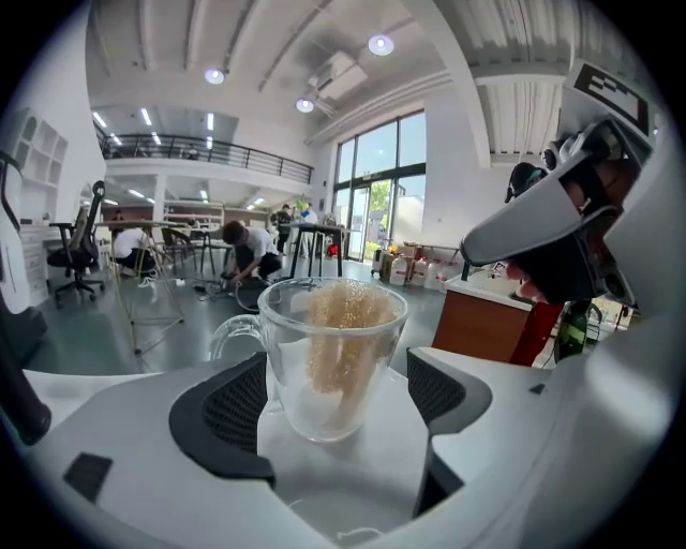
Query: depth from camera for point column 369, row 129
Options: 837 cm | 420 cm | 297 cm | 593 cm
Result: 420 cm
Query: depth of point column 209, row 309
Options: 213 cm | 56 cm | 109 cm
Result: 109 cm
Query: Which lies at the greater depth: point column 287, row 160 or point column 250, row 176?
Options: point column 250, row 176 | point column 287, row 160
Result: point column 287, row 160
Query: Estimate how far from the lens point column 271, row 159 is.
Options: 702 cm | 992 cm | 497 cm
Result: 497 cm
Query: For this image, determine the depth of point column 405, row 294.
Options: 223 cm | 108 cm
Result: 223 cm
Query: how far away is point column 363, row 256 from the camera in this shot
Options: 853 cm | 485 cm
Result: 485 cm
Query: Work out how far point column 250, row 176 is from point column 369, row 129.
Options: 422 cm | 878 cm
Result: 422 cm
